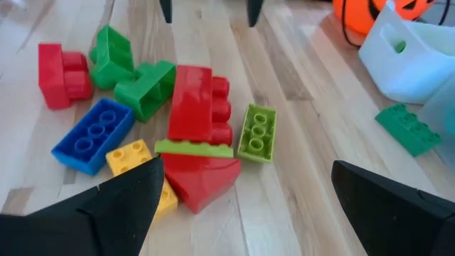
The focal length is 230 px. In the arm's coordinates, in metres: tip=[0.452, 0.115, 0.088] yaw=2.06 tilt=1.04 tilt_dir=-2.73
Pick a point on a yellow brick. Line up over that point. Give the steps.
Yellow brick: at (131, 155)
Where the gripper would land: (222, 227)
Offset right in the picture ≈ -0.079 m
Offset up in the picture ≈ 0.045 m
Picture right, in the arm's axes = (cos(yaw), sin(yaw)) = (cos(2.06), sin(2.06)) = (-0.470, 0.883)
Picture up, in the arm's axes = (-sin(yaw), cos(yaw)) = (-0.883, -0.470)
Move = offset right × picture right + offset up × picture up = -0.079 × (-0.470, 0.883) + 0.045 × (-0.883, -0.470) = (-0.003, -0.091) m
Target = tip + move = (0.452, 0.115) + (-0.003, -0.091) = (0.449, 0.024) m
Length of the move = √((-0.003)² + (-0.091)²) = 0.091 m
Lined up to begin with (within 0.02 m)? 0.091 ≥ 0.02, so no
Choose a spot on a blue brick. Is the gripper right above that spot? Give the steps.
Blue brick: at (95, 137)
Where the gripper would land: (222, 227)
Offset right in the picture ≈ -0.111 m
Offset up in the picture ≈ 0.059 m
Picture right, in the arm's axes = (cos(yaw), sin(yaw)) = (cos(2.06), sin(2.06)) = (-0.470, 0.883)
Picture up, in the arm's axes = (-sin(yaw), cos(yaw)) = (-0.883, -0.470)
Move = offset right × picture right + offset up × picture up = -0.111 × (-0.470, 0.883) + 0.059 × (-0.883, -0.470) = (0.000, -0.126) m
Target = tip + move = (0.452, 0.115) + (0.000, -0.126) = (0.452, -0.011) m
Length of the move = √(0.000² + (-0.126)²) = 0.126 m
Lined up (within 0.02 m)? 0.126 ≥ 0.02, so no
